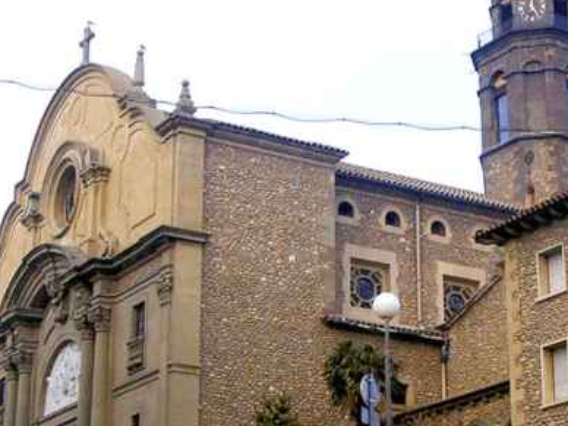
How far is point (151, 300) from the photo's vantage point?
38932 millimetres

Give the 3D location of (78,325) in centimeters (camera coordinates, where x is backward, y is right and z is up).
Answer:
(-4222, -554, -303)

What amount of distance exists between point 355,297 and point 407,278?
1.87 meters

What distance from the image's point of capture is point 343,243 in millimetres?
41733

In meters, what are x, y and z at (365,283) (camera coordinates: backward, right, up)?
(-42.13, 2.19, -1.90)

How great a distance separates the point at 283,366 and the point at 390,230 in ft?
19.8

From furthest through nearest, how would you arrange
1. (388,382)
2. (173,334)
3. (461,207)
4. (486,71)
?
(486,71) > (461,207) > (173,334) > (388,382)

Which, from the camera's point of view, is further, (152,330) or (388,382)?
(152,330)

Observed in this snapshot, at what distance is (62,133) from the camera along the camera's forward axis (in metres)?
46.4

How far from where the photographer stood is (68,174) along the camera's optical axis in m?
46.3

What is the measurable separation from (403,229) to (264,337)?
643cm

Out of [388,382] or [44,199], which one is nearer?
[388,382]

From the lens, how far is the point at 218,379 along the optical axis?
124 ft

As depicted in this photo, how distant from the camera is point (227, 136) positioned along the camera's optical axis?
131 feet

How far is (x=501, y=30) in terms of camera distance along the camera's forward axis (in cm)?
5436

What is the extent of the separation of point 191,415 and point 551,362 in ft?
31.9

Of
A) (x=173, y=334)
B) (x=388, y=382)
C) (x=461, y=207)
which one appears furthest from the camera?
(x=461, y=207)

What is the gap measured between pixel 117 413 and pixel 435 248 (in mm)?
10198

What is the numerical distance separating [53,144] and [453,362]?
554 inches

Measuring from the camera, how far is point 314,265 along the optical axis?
40.3 m

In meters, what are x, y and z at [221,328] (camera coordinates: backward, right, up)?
(-38.24, -1.52, -2.83)

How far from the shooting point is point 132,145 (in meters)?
41.9

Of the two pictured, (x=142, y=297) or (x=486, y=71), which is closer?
(x=142, y=297)
